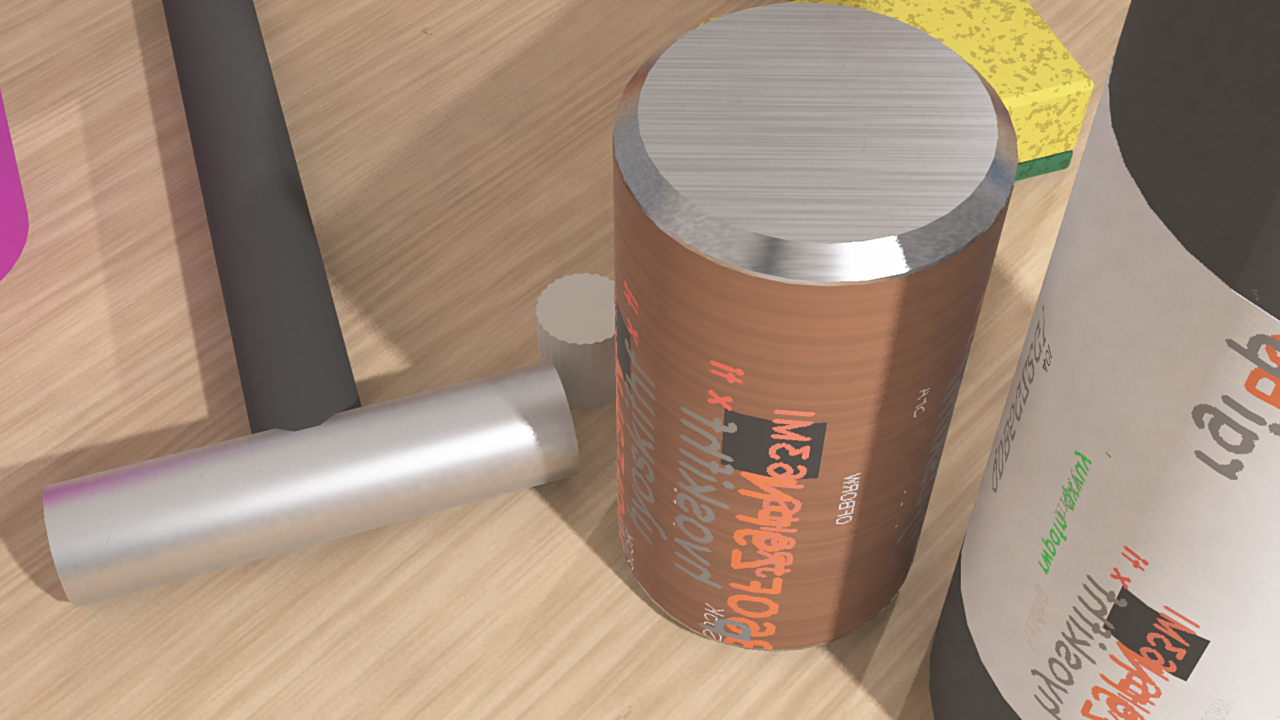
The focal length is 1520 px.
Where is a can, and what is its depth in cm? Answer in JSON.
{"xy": [795, 310], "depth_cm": 23.3}
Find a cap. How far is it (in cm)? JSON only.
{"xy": [580, 337], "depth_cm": 34.3}
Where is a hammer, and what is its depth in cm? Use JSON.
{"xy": [288, 376], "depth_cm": 33.4}
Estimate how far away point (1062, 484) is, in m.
0.226
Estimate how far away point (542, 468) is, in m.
0.331
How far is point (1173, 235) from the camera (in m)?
0.182
